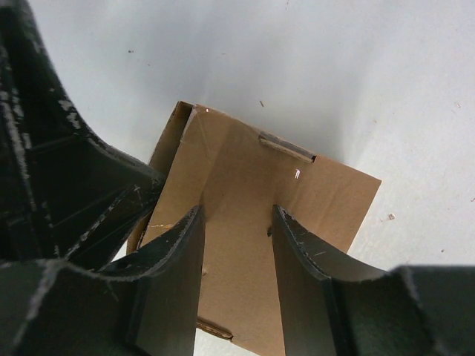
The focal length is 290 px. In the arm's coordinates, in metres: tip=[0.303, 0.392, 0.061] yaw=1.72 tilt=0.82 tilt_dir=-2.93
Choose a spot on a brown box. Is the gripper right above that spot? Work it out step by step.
Brown box: at (226, 166)
Where the gripper would land: (238, 212)
Offset right in the image ≈ -0.005 m
Offset up in the image ≈ 0.024 m
Image right, in the arm's axes = (cos(yaw), sin(yaw)) = (cos(1.72), sin(1.72)) = (-0.149, 0.989)
Image up, in the arm's axes = (-sin(yaw), cos(yaw)) = (-0.989, -0.149)
Move = offset right × image right + offset up × image up = -0.005 × (-0.149, 0.989) + 0.024 × (-0.989, -0.149) = (-0.023, -0.009) m
New position = tip + move = (0.303, 0.392) + (-0.023, -0.009) = (0.280, 0.383) m
Length of the move = √((-0.023)² + (-0.009)²) = 0.025 m
Lined up (within 0.02 m)? 0.025 ≥ 0.02, so no
